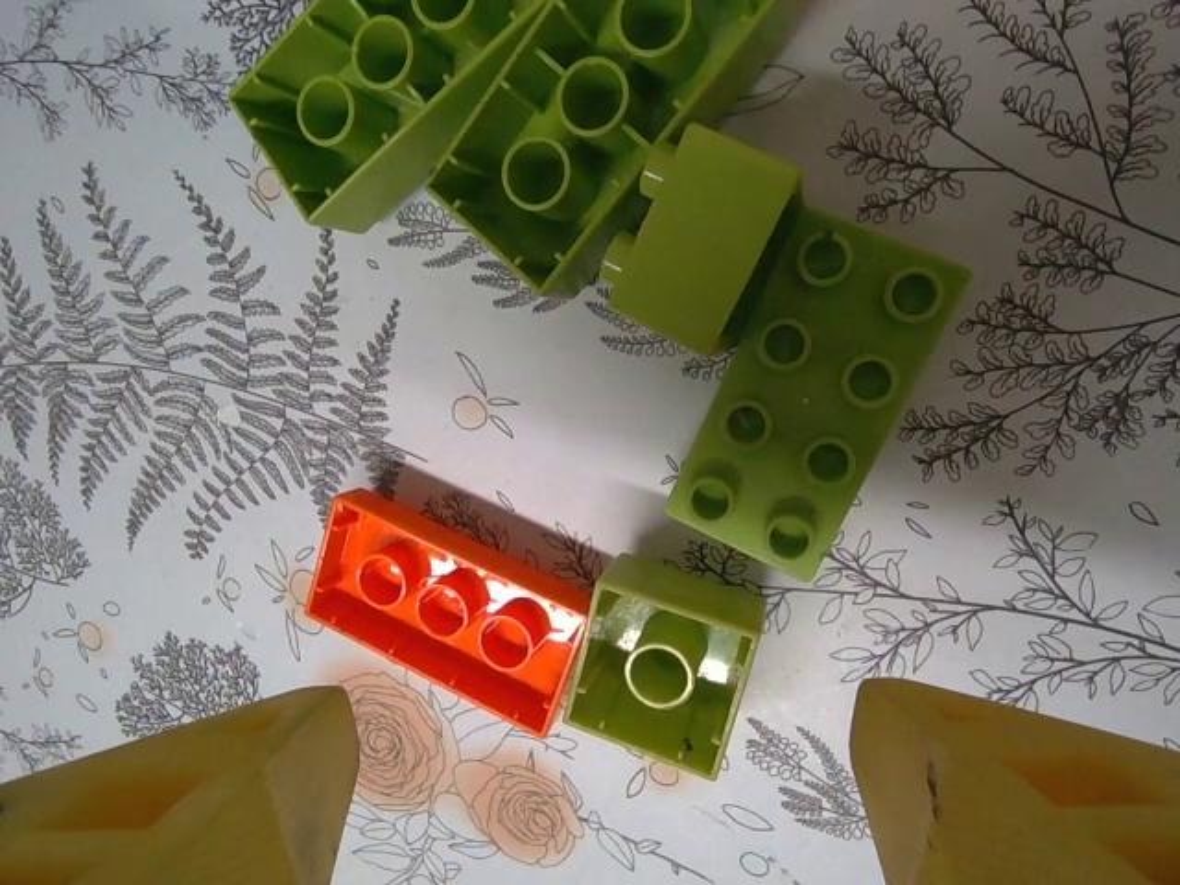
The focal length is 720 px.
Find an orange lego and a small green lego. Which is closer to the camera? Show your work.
Orange lego: pixel (436, 600), depth ≈ 16.4 cm
Small green lego: pixel (670, 646), depth ≈ 13.4 cm
Depths: 13.4 < 16.4
Answer: small green lego
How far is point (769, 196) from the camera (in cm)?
10.8
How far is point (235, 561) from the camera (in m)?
0.189
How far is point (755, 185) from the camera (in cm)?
10.9
